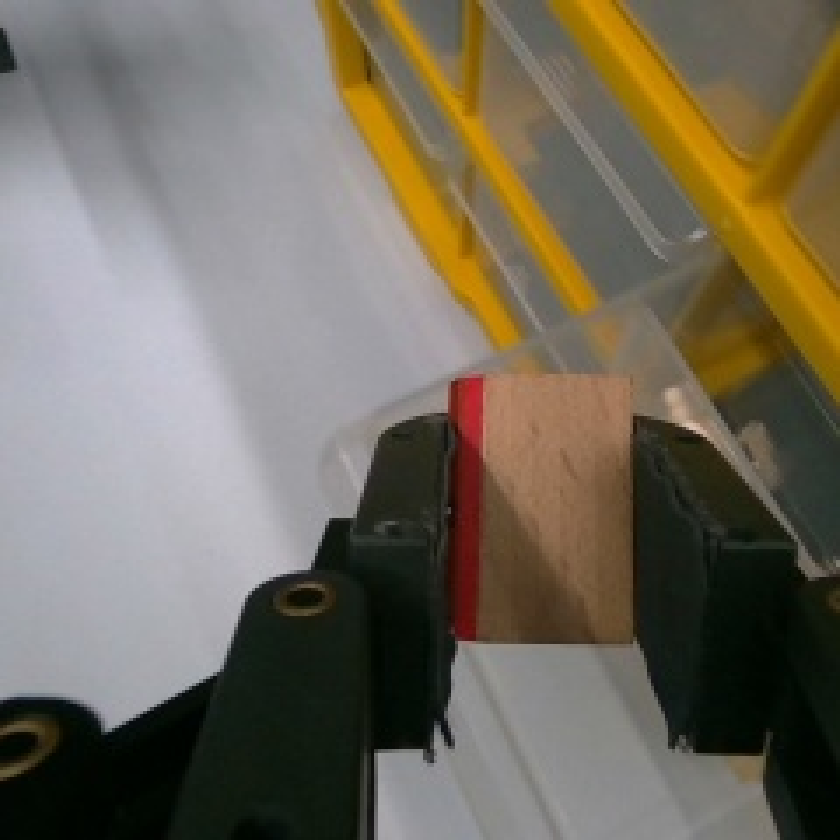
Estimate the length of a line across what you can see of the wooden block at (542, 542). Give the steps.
Real span ≈ 2.9 cm
Endpoints: (542, 376), (542, 642)
Apparent span = 642 − 376 = 266 px
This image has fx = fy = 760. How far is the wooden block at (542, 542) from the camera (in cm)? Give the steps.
Depth = focal length × real span ÷ apparent span = 760 × 2.9 ÷ 266 = 8.3 cm
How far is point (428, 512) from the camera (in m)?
0.072
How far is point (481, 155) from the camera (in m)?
0.278
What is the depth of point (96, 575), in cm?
34.0
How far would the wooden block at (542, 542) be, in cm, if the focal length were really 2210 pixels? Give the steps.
Depth = focal length × real span ÷ apparent span = 2210 × 2.9 ÷ 266 = 24.1 cm
